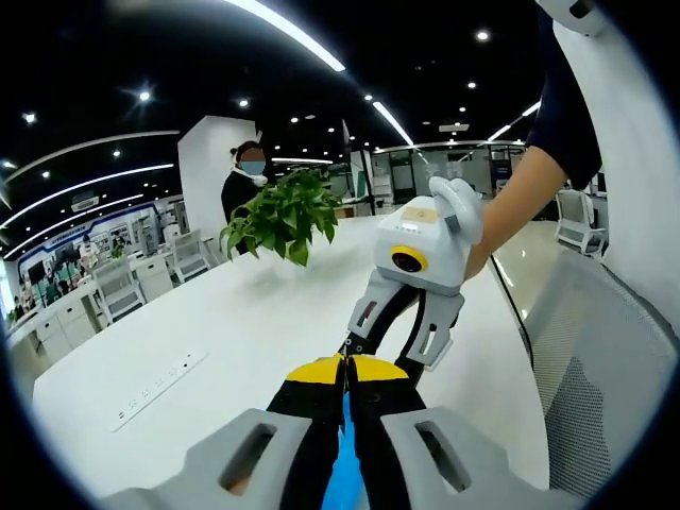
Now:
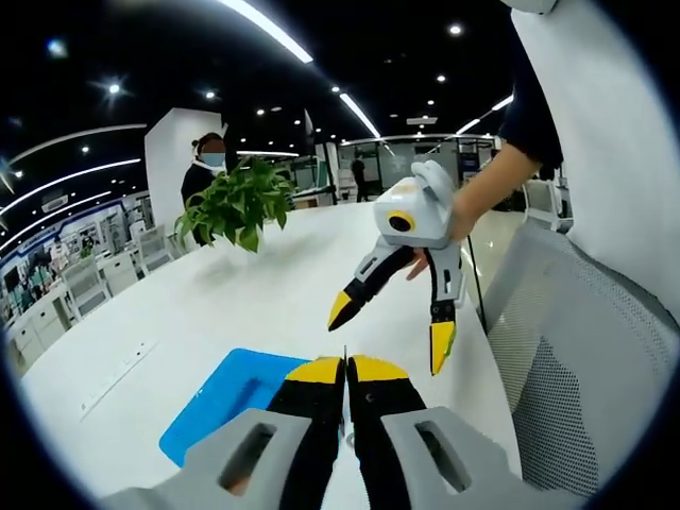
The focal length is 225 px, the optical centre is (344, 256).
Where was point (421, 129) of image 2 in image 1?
[453, 136]
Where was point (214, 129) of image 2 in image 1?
[250, 136]
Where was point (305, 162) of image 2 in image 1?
[339, 169]
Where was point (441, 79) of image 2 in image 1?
[471, 85]
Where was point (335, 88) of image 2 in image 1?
[368, 97]
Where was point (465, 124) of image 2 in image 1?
[497, 131]
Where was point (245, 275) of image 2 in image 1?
[294, 288]
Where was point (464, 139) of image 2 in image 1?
[496, 146]
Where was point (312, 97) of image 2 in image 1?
[345, 105]
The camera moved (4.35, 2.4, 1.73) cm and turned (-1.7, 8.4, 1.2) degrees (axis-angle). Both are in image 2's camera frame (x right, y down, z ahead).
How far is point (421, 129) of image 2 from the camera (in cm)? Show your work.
In image 1: (453, 136)
Lens distortion: too large to triangulate
Depth by eye ≈ 490.0 cm
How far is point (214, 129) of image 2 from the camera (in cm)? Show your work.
In image 1: (250, 136)
Lens distortion: too large to triangulate
Depth by eye ≈ 278.6 cm
